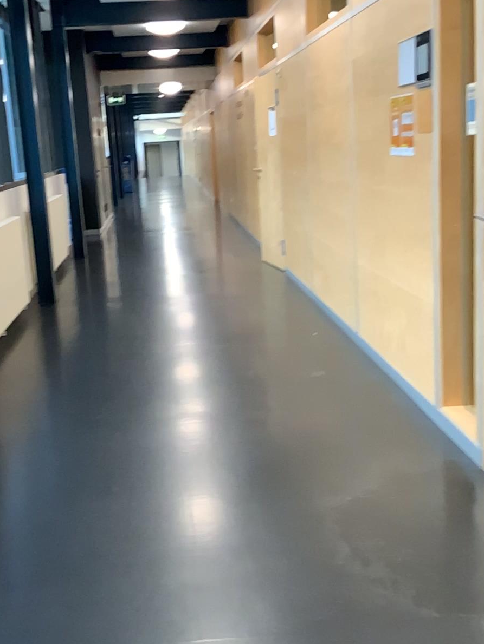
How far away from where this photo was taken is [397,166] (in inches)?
171

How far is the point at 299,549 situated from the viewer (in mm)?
2952

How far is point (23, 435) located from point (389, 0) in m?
2.75

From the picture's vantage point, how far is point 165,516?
10.7ft

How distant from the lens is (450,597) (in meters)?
2.61

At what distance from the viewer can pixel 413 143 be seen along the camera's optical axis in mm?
4169

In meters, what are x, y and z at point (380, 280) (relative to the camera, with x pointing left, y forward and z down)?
(-0.74, 4.64, -0.22)

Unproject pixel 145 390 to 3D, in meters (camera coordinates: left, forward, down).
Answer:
(0.54, 4.80, 0.38)

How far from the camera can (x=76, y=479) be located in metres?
3.64

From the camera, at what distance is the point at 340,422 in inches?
164

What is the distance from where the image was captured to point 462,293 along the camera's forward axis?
3.92m

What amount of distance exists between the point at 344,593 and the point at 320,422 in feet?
5.11

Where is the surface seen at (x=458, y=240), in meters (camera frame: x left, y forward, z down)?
(-0.95, 3.83, -0.36)

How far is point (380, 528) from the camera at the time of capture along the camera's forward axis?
3077 millimetres
